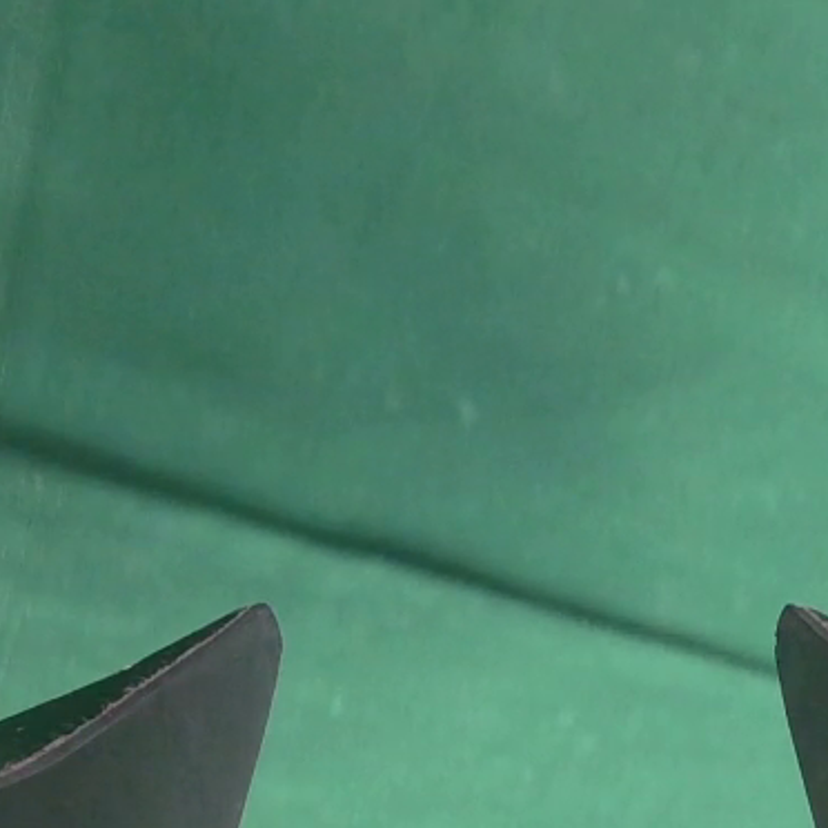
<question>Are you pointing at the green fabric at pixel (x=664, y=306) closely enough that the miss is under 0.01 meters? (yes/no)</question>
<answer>no</answer>
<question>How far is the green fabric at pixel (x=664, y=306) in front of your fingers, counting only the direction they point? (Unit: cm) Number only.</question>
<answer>7.1</answer>
